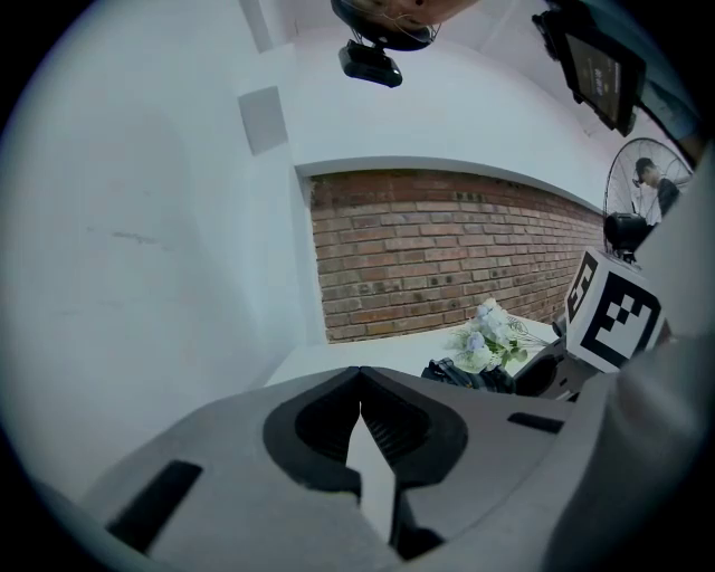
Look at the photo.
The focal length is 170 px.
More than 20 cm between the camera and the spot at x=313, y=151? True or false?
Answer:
true
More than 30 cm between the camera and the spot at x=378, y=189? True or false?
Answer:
true
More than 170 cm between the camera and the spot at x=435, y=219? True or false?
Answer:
false
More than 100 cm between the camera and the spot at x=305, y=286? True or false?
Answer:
false
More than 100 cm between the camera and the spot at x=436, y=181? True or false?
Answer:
false
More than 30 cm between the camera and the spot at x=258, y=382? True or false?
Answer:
true
